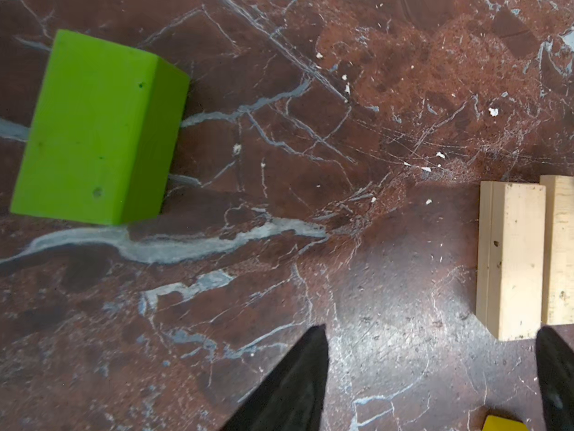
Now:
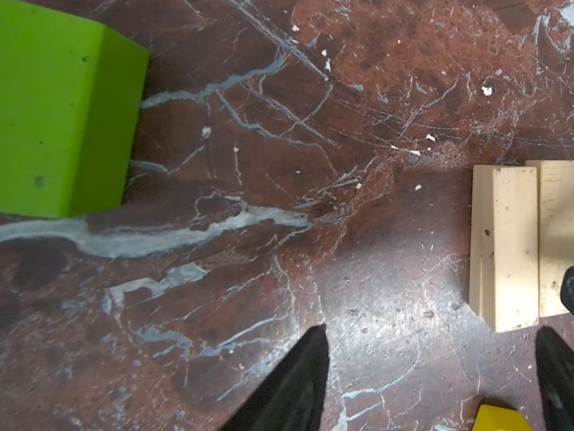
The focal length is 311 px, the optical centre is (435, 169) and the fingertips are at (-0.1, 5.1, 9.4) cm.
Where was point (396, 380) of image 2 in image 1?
[405, 388]
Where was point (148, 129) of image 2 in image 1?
[186, 146]
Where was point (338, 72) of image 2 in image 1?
[356, 95]
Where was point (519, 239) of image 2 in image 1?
[526, 251]
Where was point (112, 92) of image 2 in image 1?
[160, 114]
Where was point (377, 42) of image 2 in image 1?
[392, 67]
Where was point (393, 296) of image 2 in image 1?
[403, 305]
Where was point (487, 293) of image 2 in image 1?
[493, 303]
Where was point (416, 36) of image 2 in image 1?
[428, 62]
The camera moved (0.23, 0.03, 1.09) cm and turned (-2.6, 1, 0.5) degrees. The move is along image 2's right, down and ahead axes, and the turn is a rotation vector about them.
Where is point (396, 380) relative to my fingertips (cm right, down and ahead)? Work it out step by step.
Same point in image 1: (405, 388)
Lens distortion: small
With the camera's turn undone = (405, 388) rotated by (2.6, -1, -0.5) degrees = (402, 368)
Parallax in y = 368 - 380 = -12 px
Pixels from centre = 368 - 169 = 199 px
Depth = (focal length × move down - pixels from centre × move ahead) / parallax = (311 × 0.03 - 199 × 1.09) / (-12) = (9.33 - 216.91) / (-12) = -207.58 / (-12) = 17.3 cm
Right of the camera ≈ -2.2 cm
Down from the camera ≈ 11.0 cm
Offset = (right, down, depth) - fingertips = (-2.2, 11.0, 17.3) - (-0.1, 5.1, 9.4) = (-2.1, 5.9, 7.9) cm
Between the fingers? no
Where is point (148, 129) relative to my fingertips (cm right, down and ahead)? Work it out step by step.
Same point in image 1: (186, 146)
Lens distortion: small
With the camera's turn undone = (186, 146) rotated by (2.6, -1, -0.5) degrees = (176, 134)
Parallax in x = 176 - 148 = 28 px
Pixels from centre = 176 - 435 = -259 px
Depth = (focal length × move right - pixels from centre × move ahead) / parallax = (311 × 0.23 - (-259) × 1.09) / 28 = (71.53 - (-282.31)) / 28 = 353.84 / 28 = 12.6 cm
Right of the camera = (x - centre x) × depth / focal length = (148 - 435) × 12.6 / 311 = -11.6 cm
Down from the camera = (y - centre y) × depth / focal length = (129 - 169) × 12.6 / 311 = -1.6 cm
Offset = (right, down, depth) - fingertips = (-11.6, -1.6, 12.6) - (-0.1, 5.1, 9.4) = (-11.5, -6.7, 3.2) cm
Between the fingers? no
